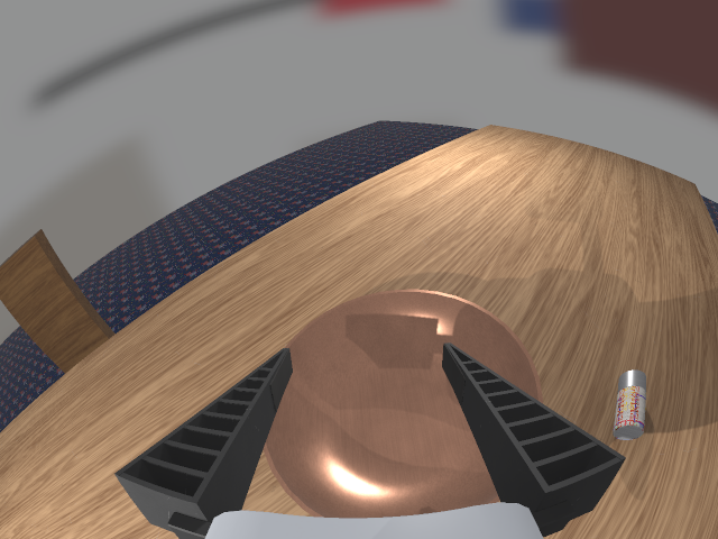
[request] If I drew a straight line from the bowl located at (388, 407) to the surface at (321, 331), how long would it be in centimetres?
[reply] Roughly 8.0 cm.
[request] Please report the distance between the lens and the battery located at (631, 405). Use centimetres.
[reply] Roughly 13.2 cm.
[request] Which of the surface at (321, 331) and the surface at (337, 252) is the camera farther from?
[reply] The surface at (337, 252).
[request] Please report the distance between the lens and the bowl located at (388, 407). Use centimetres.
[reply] Roughly 20.7 cm.
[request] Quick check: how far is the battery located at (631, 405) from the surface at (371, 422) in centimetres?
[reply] Roughly 19.9 cm.
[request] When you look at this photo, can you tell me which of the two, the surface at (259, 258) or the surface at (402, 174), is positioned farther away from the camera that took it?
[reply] The surface at (402, 174).
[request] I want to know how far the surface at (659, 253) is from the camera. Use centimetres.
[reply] Roughly 26.2 cm.
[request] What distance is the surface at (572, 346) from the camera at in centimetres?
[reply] Roughly 21.1 cm.
